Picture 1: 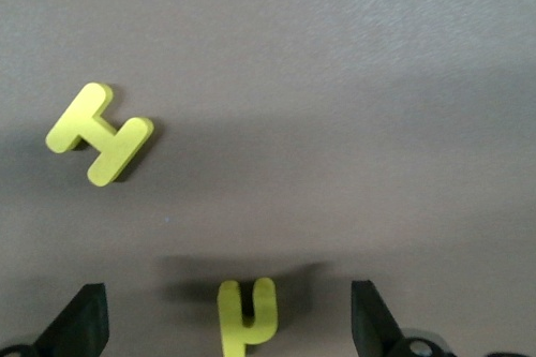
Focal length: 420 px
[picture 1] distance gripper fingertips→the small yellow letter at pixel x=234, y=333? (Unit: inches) approximately 0.8 inches
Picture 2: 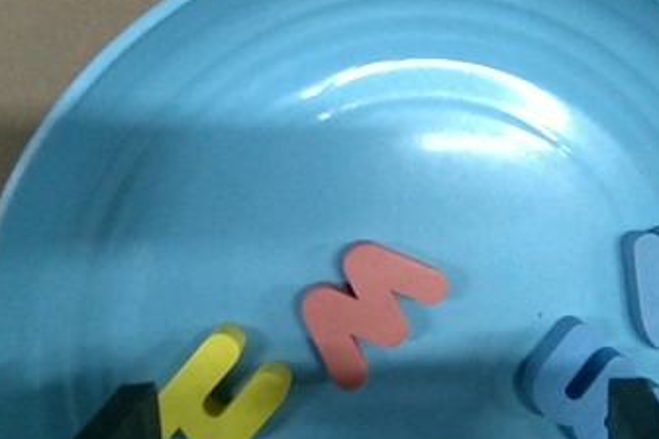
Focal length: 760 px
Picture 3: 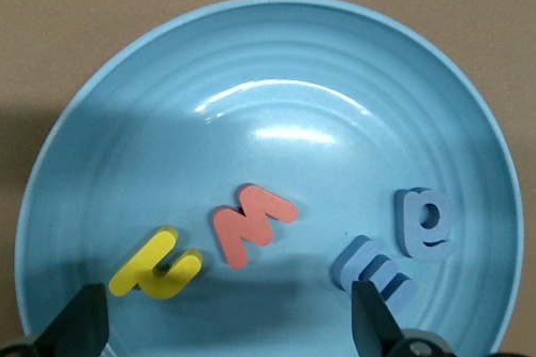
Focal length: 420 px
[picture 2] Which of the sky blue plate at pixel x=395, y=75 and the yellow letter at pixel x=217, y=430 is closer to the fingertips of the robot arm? the yellow letter
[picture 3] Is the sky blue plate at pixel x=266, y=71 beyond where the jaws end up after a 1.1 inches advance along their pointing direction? nope
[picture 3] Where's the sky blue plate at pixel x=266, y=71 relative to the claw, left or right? right
